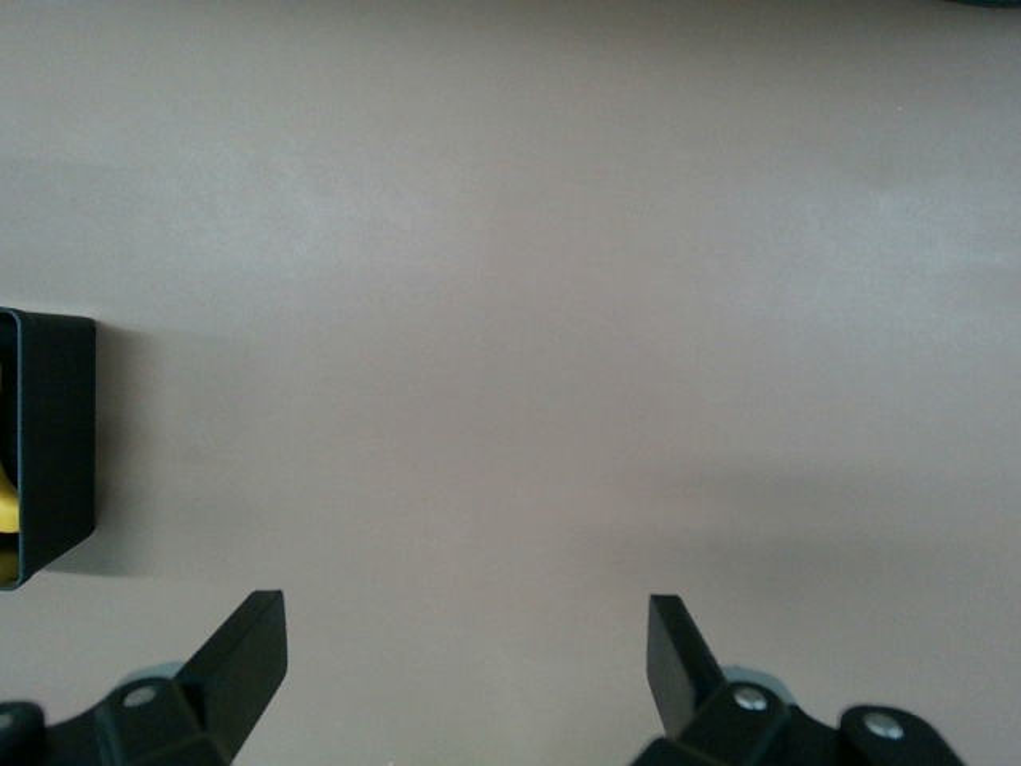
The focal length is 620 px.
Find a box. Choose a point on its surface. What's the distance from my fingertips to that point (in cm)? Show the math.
Where the fingertips would meet: pixel (473, 610), depth ≈ 16.4 cm
Box: pixel (56, 447), depth ≈ 53.2 cm
Ahead = object depth − fingertip depth = 53.2 − 16.4 = 36.8 cm
Right of the fingertips ≈ -38.8 cm
Down from the fingertips ≈ -0.6 cm
Distance = √(ahead² + right² + down²) = √(36.8² + (-38.8)² + (-0.6)²) = 53.5 cm
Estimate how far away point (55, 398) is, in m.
0.526
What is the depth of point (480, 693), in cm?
62.5
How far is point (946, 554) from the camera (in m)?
0.603
